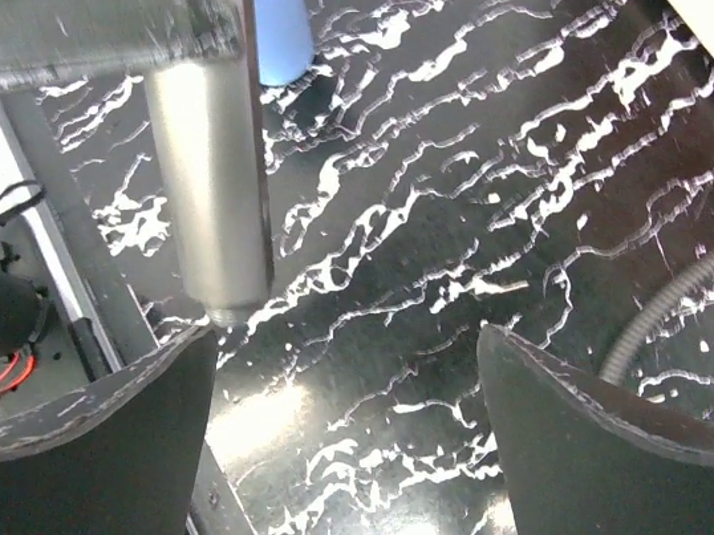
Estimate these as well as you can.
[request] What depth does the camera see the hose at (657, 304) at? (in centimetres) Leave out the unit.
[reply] 31.9
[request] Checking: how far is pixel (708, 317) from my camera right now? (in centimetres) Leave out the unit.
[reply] 31.2
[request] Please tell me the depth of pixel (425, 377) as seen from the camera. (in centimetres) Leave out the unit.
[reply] 33.4
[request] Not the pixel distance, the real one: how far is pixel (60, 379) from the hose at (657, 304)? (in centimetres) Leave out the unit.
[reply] 41.2
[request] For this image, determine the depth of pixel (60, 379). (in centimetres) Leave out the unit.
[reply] 37.8
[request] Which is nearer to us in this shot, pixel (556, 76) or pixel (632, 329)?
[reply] pixel (632, 329)
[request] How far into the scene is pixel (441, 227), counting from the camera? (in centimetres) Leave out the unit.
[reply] 36.5
